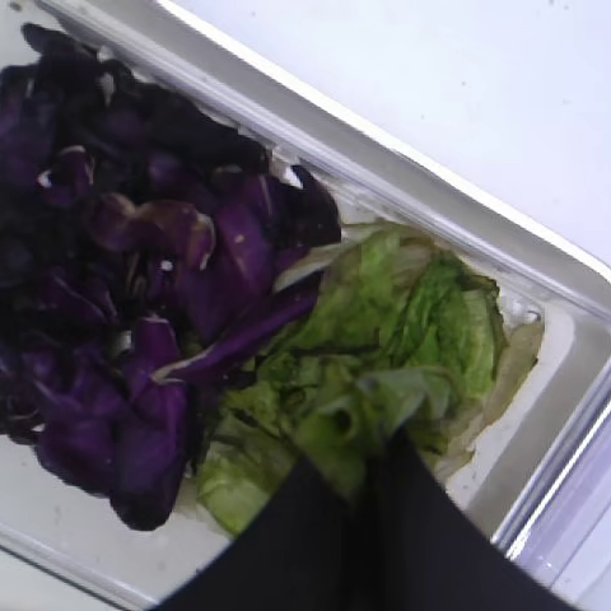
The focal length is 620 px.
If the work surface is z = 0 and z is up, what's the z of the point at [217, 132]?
roughly 23 millimeters
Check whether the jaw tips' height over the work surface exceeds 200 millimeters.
no
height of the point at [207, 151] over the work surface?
roughly 22 millimeters
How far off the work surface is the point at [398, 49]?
roughly 0 millimeters
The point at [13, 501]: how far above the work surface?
roughly 0 millimeters
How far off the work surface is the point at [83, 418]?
roughly 21 millimeters
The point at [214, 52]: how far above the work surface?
roughly 16 millimeters
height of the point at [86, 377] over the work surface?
roughly 21 millimeters
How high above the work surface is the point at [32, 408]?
roughly 23 millimeters
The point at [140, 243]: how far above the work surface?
roughly 26 millimeters
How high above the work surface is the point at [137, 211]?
roughly 30 millimeters
